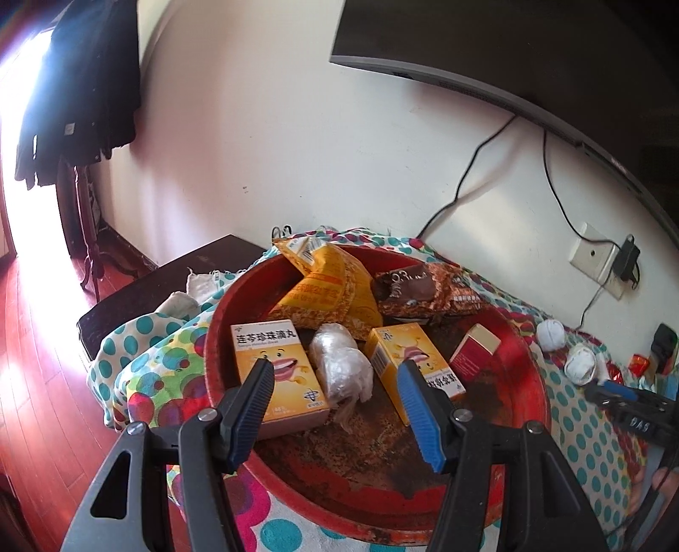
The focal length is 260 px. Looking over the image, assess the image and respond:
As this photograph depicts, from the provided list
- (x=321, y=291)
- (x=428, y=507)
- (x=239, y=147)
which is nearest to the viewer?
(x=428, y=507)

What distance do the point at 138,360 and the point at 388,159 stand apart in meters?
0.48

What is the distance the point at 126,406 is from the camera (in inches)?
7.27

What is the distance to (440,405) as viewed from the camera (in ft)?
0.26

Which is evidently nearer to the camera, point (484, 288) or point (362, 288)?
point (362, 288)

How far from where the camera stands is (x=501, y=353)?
0.27 m

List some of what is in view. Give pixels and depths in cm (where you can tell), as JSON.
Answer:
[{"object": "red tray", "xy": [526, 374], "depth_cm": 21.9}, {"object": "wall", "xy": [275, 148], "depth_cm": 52.1}, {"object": "red wooden floor", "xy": [38, 323]}, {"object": "window", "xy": [12, 110]}]

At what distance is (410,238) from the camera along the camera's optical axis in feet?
1.57

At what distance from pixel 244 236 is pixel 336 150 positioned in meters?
0.36

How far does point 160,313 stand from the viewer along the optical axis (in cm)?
29.1

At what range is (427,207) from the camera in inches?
17.35

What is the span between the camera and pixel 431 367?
0.654 feet

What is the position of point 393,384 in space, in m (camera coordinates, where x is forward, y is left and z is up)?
(0.199, -0.047, -0.074)

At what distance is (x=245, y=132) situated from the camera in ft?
1.75

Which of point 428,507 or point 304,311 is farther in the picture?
point 304,311

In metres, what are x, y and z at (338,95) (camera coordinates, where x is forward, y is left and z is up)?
(0.405, -0.007, 0.389)

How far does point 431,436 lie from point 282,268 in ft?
0.78

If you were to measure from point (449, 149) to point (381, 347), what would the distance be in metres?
0.37
